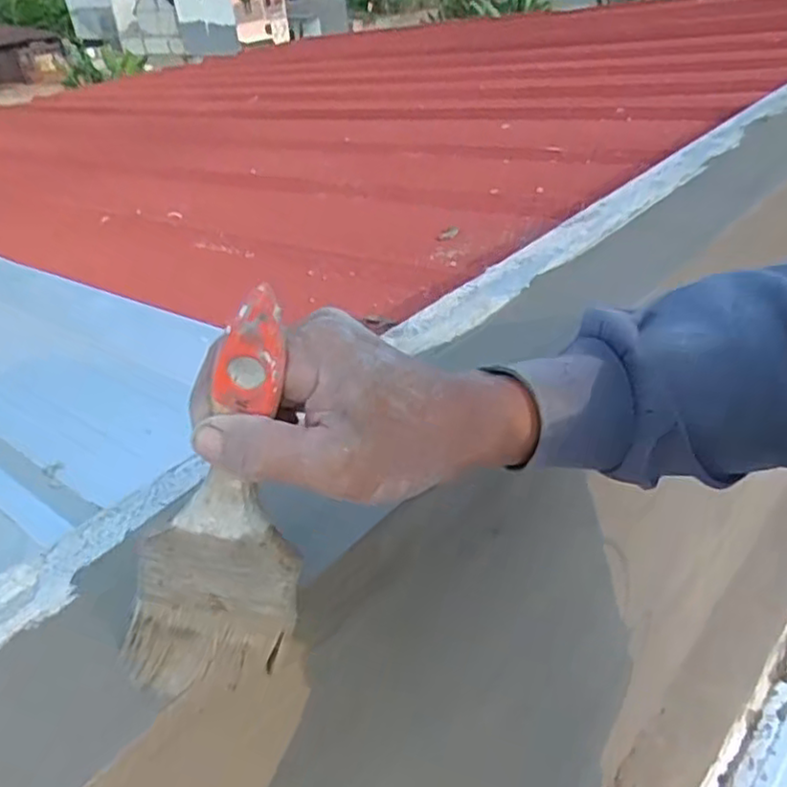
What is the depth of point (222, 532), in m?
0.282
